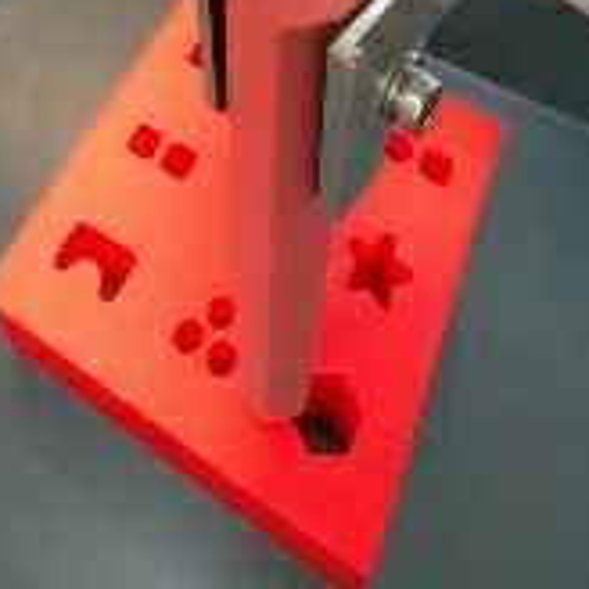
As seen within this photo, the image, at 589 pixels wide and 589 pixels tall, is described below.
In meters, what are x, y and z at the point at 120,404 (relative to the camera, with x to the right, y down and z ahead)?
(-0.088, 0.041, 0.282)

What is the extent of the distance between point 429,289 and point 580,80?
0.198m

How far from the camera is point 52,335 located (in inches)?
11.08

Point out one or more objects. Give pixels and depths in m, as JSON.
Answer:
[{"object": "red block", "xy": [152, 235], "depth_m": 0.307}]

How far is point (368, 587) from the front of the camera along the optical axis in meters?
0.297

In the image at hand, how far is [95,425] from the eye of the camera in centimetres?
31.6

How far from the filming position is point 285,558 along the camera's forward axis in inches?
11.76

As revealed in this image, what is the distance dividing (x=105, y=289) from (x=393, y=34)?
243 mm

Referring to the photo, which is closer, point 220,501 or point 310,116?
point 310,116

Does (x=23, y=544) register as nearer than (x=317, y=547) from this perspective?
No

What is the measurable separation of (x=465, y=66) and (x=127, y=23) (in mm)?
269

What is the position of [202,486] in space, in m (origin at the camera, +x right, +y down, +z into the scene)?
(-0.050, 0.078, 0.307)

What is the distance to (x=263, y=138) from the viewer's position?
0.421 feet

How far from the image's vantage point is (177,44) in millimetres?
361

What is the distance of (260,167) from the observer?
0.135 metres

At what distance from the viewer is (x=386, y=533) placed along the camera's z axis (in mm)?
308

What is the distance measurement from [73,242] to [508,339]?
0.264m

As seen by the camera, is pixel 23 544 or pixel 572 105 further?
pixel 572 105
